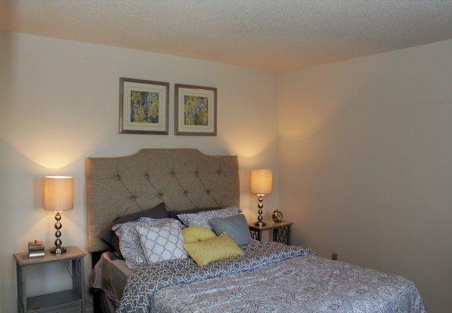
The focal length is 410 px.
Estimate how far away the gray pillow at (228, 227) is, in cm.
355.1
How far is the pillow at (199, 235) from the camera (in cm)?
333.0
